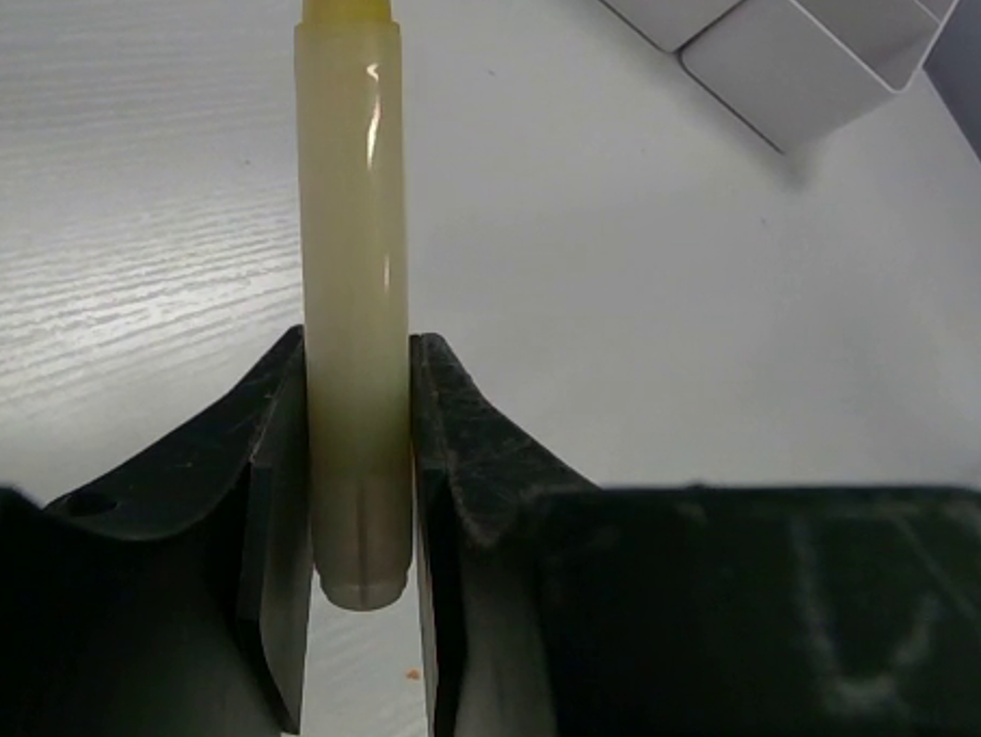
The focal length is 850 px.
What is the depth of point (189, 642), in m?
0.05
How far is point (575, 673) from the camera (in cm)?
3.0
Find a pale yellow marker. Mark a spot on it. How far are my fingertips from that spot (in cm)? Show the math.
Where the fingertips would meet: pixel (366, 346), depth ≈ 14.9 cm
Pale yellow marker: pixel (346, 59), depth ≈ 10.4 cm
Forward = object depth - fingertip depth = 10.4 - 14.9 = -4.5 cm
Right of the fingertips ≈ -0.1 cm
Down from the fingertips ≈ -4.0 cm
Total distance = sqrt(forward^2 + right^2 + down^2) = sqrt((-4.5)^2 + (-0.1)^2 + (-4.0)^2) = 6.0 cm
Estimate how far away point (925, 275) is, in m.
0.51
